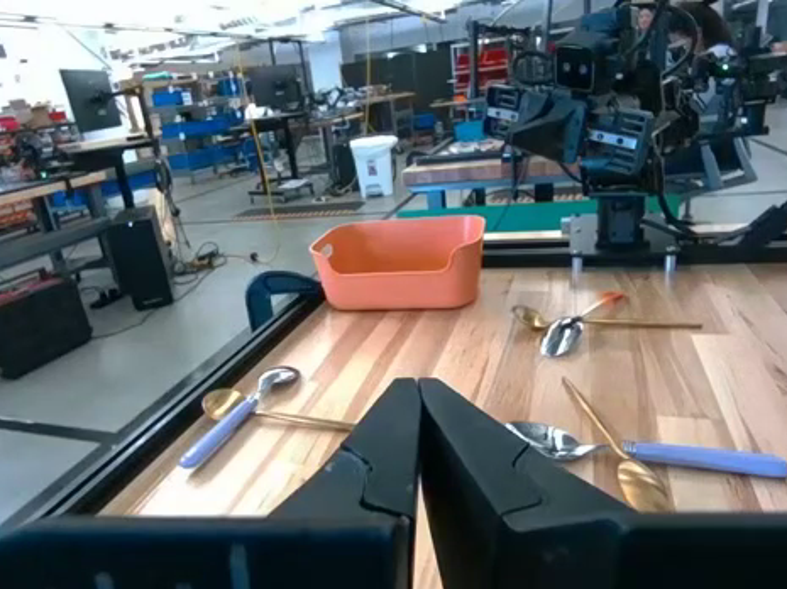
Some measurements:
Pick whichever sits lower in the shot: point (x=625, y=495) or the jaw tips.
point (x=625, y=495)
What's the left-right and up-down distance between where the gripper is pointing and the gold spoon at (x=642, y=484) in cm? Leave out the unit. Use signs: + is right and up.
+15.6, -15.9
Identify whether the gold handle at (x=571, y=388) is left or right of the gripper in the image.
right
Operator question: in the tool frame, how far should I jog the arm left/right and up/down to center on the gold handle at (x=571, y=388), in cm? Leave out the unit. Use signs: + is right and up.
+15.4, -15.8
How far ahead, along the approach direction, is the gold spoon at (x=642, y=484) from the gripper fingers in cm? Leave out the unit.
18.0
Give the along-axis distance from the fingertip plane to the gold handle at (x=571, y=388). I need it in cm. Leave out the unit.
30.3
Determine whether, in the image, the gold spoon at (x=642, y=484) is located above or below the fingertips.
below
